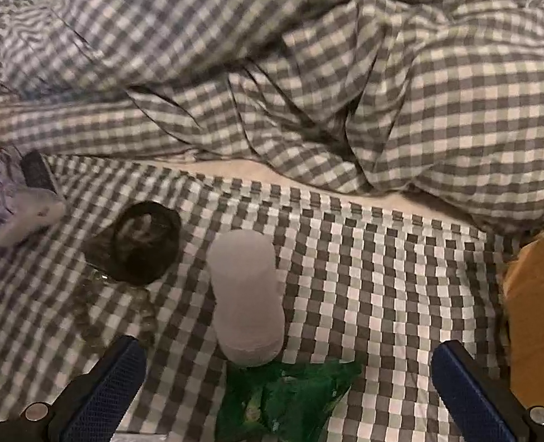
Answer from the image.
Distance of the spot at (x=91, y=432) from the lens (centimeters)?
The depth is 6.7 centimeters.
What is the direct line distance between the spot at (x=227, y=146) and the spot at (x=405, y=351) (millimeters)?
About 250 millimeters apart.
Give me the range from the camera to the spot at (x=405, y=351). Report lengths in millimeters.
About 216 millimeters.
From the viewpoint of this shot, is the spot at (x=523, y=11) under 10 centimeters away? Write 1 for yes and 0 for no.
0
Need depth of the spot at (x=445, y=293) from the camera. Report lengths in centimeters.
I'd estimate 24.6 centimeters.
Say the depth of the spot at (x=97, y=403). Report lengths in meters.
Looks like 0.074 meters.
